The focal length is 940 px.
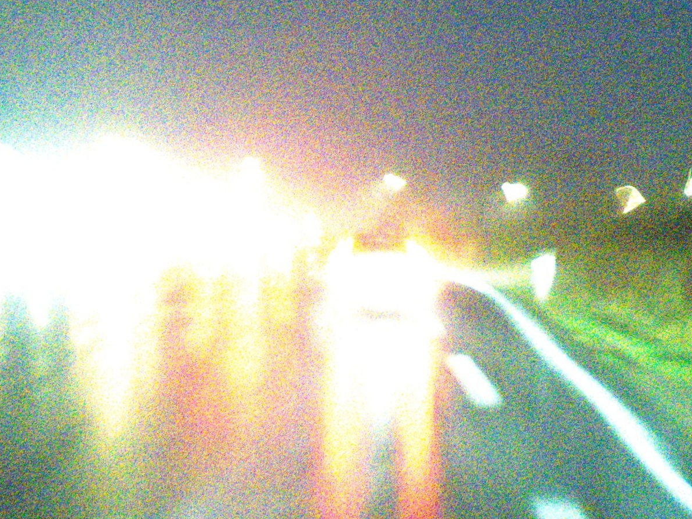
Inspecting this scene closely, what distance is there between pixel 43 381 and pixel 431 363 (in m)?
7.48

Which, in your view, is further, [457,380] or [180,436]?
[457,380]

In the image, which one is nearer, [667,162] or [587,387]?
[587,387]

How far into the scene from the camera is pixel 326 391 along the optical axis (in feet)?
28.6

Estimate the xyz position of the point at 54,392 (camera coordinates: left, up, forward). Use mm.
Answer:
(2729, -1191, 9144)

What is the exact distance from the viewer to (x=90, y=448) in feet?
21.8

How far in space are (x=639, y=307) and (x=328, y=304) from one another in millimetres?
7174

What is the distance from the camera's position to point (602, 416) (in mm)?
7513

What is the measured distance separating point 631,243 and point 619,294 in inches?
218

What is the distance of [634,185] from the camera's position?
2931 centimetres

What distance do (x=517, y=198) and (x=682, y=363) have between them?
32069 millimetres

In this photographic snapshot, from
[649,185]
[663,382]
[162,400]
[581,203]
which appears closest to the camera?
[162,400]

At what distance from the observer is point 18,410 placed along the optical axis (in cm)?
805

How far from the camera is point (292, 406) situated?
818 cm

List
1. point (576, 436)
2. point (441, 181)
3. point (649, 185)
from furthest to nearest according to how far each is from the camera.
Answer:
point (441, 181), point (649, 185), point (576, 436)

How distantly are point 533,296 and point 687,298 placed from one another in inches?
139

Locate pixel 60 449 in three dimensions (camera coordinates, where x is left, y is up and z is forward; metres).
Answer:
(1.99, -1.26, 6.80)

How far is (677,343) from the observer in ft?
44.6

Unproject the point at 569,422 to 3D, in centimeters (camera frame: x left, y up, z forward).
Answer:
(-176, -123, 729)

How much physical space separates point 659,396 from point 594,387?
0.62m

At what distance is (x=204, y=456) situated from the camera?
20.9 ft

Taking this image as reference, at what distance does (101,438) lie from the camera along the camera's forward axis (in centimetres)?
695

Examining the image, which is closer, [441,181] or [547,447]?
[547,447]
